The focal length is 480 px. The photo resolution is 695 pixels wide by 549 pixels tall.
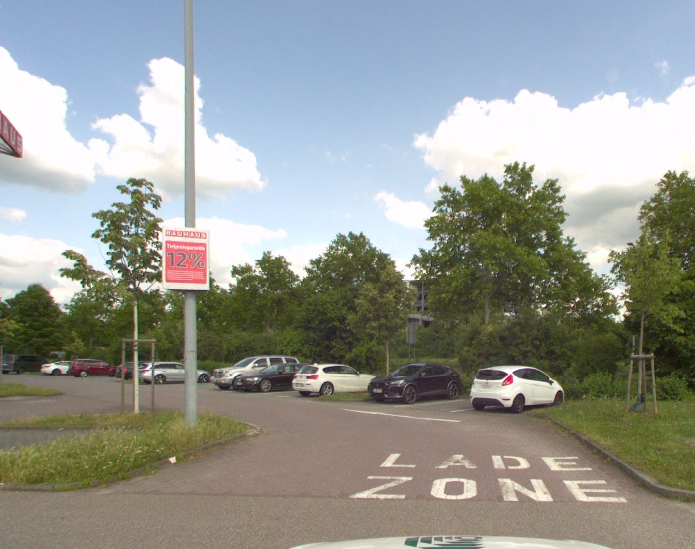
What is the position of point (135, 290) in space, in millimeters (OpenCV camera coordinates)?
(-5084, 489, 13140)

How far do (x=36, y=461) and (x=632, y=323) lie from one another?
68.4 ft

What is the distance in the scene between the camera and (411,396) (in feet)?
56.7

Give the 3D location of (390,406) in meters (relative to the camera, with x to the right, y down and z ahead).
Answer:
(1.50, 4.46, 15.92)

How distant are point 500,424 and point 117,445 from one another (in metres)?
7.84

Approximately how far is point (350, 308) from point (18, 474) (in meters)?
29.2

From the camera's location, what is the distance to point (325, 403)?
1769 centimetres

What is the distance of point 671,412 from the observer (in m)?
9.60

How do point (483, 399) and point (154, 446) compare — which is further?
point (483, 399)

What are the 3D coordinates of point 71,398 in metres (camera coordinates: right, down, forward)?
(-10.82, 5.05, 20.97)

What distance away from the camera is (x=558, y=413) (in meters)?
11.3

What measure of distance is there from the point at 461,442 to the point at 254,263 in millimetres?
49088

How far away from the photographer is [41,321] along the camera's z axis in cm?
6247

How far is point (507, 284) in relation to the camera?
104 ft

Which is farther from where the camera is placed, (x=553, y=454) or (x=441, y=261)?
(x=441, y=261)

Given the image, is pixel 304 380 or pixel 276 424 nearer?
pixel 276 424

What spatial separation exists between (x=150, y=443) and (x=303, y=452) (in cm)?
237

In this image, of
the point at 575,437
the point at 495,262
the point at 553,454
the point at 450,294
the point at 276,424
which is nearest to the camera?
the point at 553,454

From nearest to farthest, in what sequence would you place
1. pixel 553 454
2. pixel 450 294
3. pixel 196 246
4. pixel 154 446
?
pixel 553 454
pixel 154 446
pixel 196 246
pixel 450 294

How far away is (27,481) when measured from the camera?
6.29m

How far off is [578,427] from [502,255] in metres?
22.1

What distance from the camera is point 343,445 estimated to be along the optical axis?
335 inches

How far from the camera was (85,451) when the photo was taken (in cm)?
768
